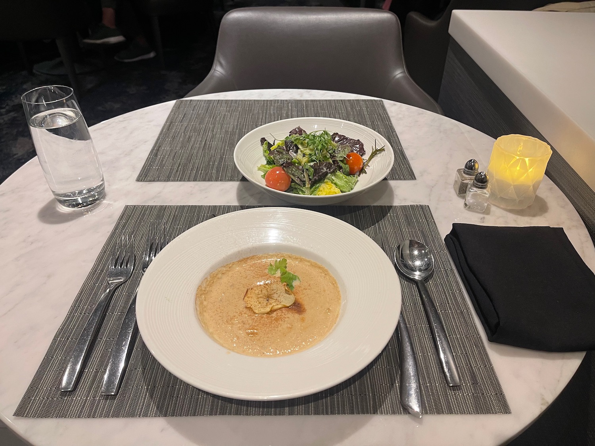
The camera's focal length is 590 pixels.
What's the camera's distance to the drinking glass @ <64, 146> in cm? Number only.
71.6

Tell me by how much the frosted candle holder @ <516, 170> is farther from the camera than the grey woven placemat @ <332, 401>. In cm, please. Number only.
20.0

From the camera's point of view, how much farther is the white salad bowl @ <283, 128> than point <569, 287> in cm? Number only.
26.0

Point <325, 376> vs point <550, 315>, which is nearer the lens?
point <325, 376>

Camera distance of the small salad fork @ <129, 323> in cm? Number only.
58.7

Give the depth of point <166, 333> relative to the camera. In cm, please. Number only.
53.3

